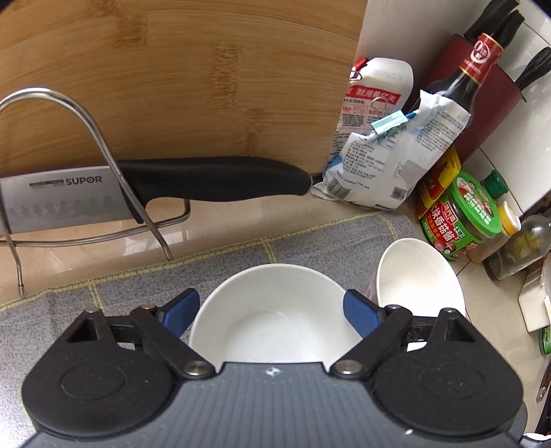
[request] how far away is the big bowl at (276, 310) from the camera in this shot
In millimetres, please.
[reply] 177 millimetres
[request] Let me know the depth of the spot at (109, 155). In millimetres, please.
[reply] 96 millimetres
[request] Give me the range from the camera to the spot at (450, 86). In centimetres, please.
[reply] 18.8 centimetres
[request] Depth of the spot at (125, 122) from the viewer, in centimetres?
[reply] 11.0 centimetres
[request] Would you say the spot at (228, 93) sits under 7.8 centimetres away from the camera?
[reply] no
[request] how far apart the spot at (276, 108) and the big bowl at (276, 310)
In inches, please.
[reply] 5.4 inches
